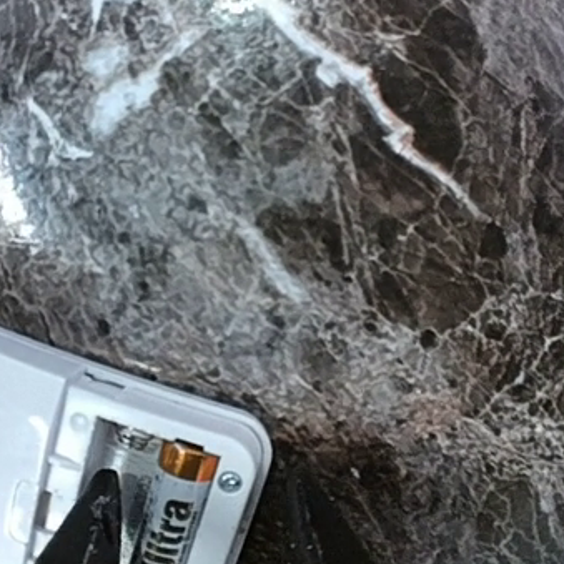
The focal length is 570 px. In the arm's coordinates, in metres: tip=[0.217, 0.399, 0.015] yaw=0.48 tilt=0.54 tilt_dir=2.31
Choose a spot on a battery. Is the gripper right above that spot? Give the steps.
Battery: pixel (177, 494)
Going straight down, the gripper lands at: (203, 493)
Error right in the image ≈ -0.003 m
Error up in the image ≈ 0.003 m
Image right, in the arm's axes = (cos(yaw), sin(yaw)) = (cos(0.48), sin(0.48)) = (0.887, 0.462)
Image up, in the arm's axes = (-sin(yaw), cos(yaw)) = (-0.462, 0.887)
Move = error right × image right + error up × image up = -0.003 × (0.887, 0.462) + 0.003 × (-0.462, 0.887) = (-0.004, 0.001) m
Goal = tip + move = (0.217, 0.399) + (-0.004, 0.001) = (0.213, 0.400) m
Length of the move = √((-0.004)² + 0.001²) = 0.004 m
Lined up (within 0.02 m)? 0.004 < 0.02, so yes
